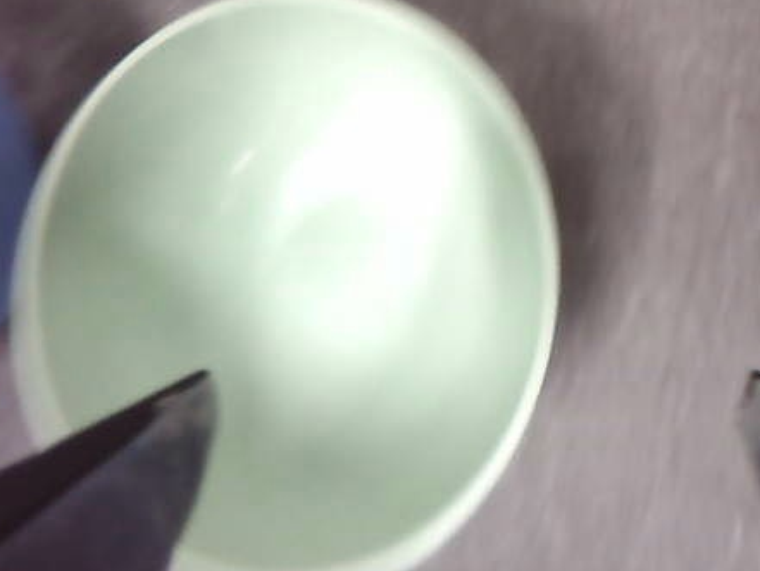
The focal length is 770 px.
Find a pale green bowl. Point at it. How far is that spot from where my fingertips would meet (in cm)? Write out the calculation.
Where the fingertips would meet: pixel (488, 427), depth: about 12.3 cm
Pale green bowl: pixel (293, 204), depth: about 22.3 cm
Forward = object depth - fingertip depth = 22.3 - 12.3 = 10.0 cm
Right of the fingertips: about -5.5 cm
Down from the fingertips: about -4.0 cm
Straight-line distance = sqrt(forward^2 + right^2 + down^2) = sqrt(10.0^2 + (-5.5)^2 + (-4.0)^2) = 12.1 cm
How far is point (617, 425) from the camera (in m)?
0.215
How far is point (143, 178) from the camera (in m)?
0.176
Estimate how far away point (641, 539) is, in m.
0.081
